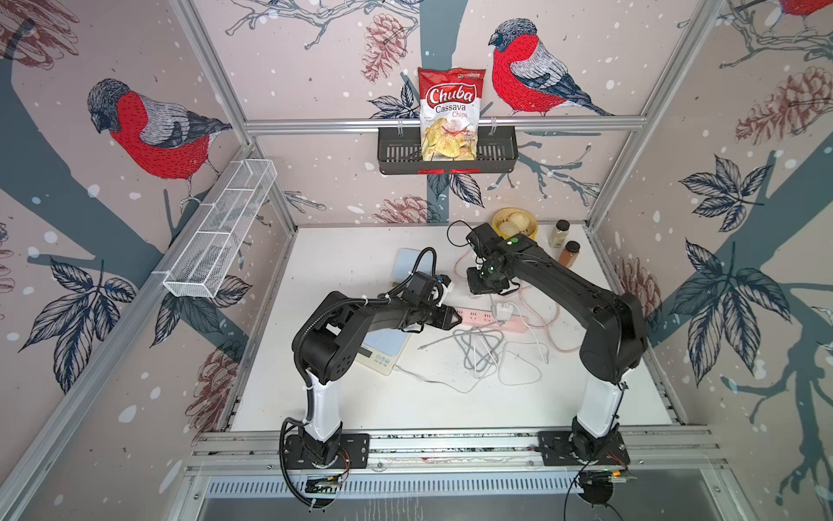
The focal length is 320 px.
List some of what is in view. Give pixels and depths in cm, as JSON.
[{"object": "grey USB cable", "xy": [485, 342], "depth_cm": 92.0}, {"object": "white USB cable", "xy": [500, 367], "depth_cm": 87.1}, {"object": "aluminium base rail", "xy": [651, 447], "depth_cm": 76.1}]
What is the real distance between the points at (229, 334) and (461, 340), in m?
0.668
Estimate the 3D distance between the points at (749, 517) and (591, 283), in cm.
67.3
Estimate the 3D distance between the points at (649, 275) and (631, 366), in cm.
55.7
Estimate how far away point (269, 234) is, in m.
1.156
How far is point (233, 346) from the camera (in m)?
0.912
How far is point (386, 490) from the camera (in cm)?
70.4
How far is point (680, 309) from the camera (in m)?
0.853
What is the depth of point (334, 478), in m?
0.719
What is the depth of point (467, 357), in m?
0.896
